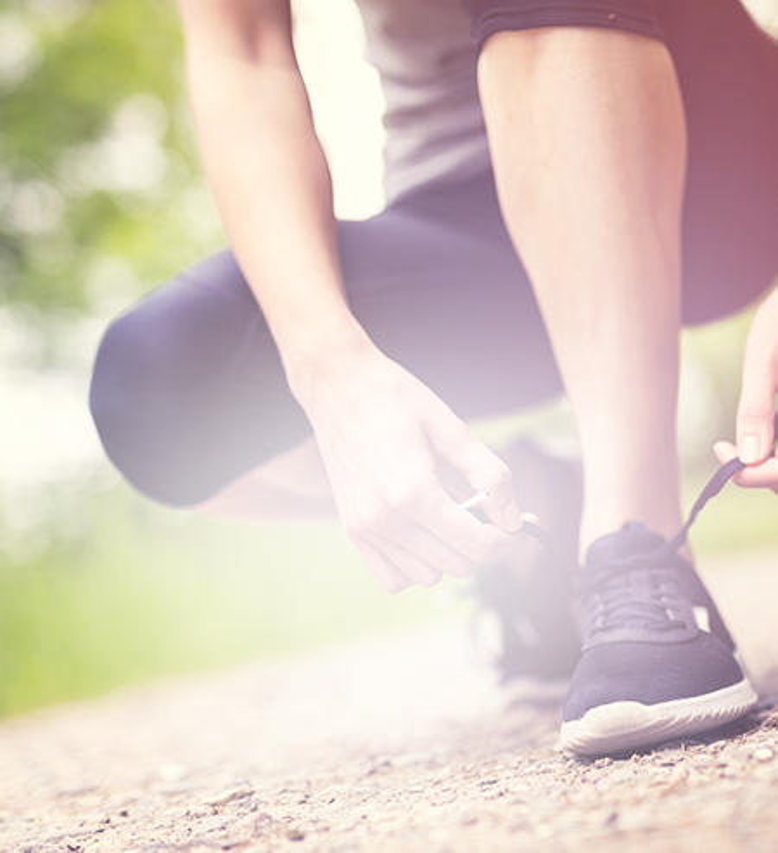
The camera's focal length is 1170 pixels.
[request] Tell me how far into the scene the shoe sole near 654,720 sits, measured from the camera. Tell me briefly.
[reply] It's roughly 58.8cm from the lens.
